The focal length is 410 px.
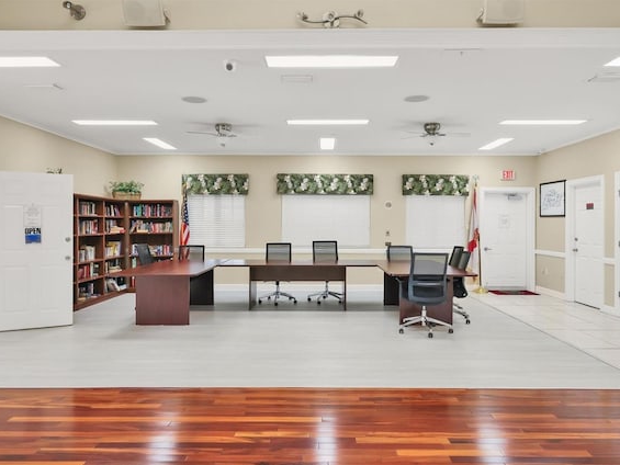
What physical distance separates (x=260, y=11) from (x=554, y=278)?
7504 millimetres

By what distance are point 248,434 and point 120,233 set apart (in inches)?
260

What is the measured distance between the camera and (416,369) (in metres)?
3.94

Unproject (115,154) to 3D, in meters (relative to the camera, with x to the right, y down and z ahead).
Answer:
(-4.19, -1.69, 8.90)

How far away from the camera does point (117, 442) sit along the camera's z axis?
262 cm

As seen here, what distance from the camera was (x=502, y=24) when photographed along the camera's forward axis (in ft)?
11.3

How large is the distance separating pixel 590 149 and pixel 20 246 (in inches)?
351

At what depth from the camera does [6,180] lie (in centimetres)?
530

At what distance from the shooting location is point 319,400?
10.6 ft

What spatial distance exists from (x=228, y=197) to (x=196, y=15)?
18.3ft

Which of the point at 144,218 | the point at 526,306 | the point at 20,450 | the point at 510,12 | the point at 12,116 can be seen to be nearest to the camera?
the point at 20,450

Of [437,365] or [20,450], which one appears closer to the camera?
[20,450]

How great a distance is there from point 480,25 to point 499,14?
0.16m

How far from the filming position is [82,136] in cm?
729

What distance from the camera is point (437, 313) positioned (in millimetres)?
5707

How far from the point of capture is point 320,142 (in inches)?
303

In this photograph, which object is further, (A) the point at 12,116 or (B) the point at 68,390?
(A) the point at 12,116

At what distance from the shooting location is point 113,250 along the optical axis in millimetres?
7987

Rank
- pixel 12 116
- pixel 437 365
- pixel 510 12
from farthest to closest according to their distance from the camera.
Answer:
pixel 12 116, pixel 437 365, pixel 510 12

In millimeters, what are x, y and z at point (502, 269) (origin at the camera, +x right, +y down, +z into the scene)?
(4187, 801, 8940)

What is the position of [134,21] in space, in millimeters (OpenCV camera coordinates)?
(-1463, -1761, 3440)

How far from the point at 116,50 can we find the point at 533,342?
5354 mm

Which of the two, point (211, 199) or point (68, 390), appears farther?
point (211, 199)
